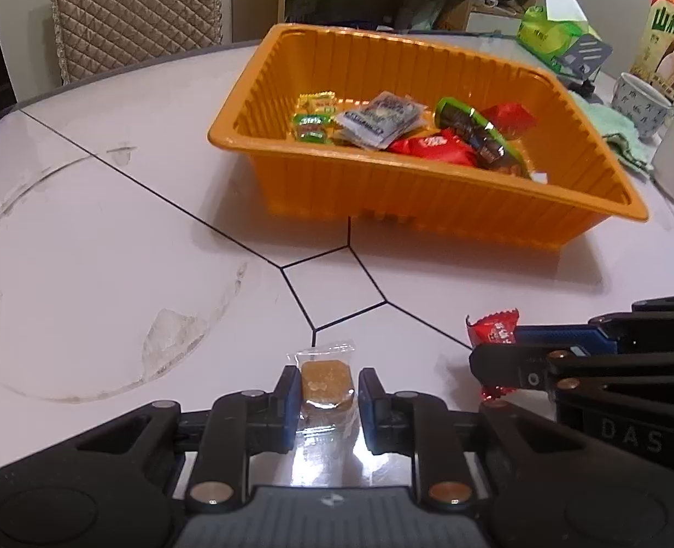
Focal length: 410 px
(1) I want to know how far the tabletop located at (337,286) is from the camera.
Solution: 23.1 centimetres
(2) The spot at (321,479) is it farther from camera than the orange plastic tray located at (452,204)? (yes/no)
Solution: No
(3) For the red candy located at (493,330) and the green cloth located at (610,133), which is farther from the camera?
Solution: The green cloth
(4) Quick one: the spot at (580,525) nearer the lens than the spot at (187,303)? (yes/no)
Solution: Yes
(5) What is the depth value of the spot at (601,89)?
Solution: 54.3 centimetres
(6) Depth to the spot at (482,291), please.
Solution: 24.0 centimetres
